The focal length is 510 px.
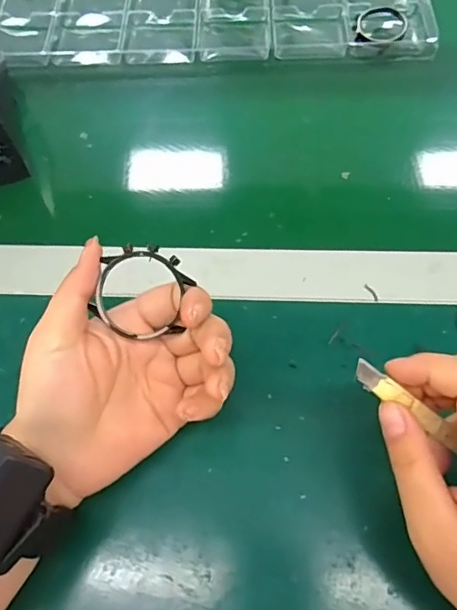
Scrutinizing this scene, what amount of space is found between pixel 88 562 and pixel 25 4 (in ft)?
1.739

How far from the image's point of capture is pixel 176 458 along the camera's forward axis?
0.302 metres

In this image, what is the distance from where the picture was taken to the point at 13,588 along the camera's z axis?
10.44 inches

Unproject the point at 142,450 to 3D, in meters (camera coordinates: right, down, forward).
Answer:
(-0.047, 0.079, 0.287)

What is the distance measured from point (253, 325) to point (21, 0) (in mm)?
443

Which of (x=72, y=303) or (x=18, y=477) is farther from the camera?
(x=72, y=303)

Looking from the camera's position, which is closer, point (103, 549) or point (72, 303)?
point (72, 303)

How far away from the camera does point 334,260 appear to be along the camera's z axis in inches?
14.06

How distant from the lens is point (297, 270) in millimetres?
357

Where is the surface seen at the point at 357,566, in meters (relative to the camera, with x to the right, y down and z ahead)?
(0.068, 0.136, 0.282)

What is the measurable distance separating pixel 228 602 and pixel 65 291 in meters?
0.181

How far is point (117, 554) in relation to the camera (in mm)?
283

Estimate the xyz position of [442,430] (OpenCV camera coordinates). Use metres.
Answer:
(0.105, 0.061, 0.260)

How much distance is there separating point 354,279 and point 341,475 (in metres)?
0.127

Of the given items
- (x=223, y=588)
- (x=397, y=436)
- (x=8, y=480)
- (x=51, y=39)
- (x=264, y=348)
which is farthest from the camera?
(x=51, y=39)

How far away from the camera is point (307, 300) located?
1.152ft

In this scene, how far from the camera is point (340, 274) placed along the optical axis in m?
0.354

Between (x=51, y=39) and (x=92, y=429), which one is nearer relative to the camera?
(x=92, y=429)

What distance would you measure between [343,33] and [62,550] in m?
0.479

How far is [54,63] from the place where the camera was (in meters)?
0.477

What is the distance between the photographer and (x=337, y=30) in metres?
0.483

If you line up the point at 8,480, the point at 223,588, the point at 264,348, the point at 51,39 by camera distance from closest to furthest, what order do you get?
the point at 8,480
the point at 223,588
the point at 264,348
the point at 51,39

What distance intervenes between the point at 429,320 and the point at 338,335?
6.1cm
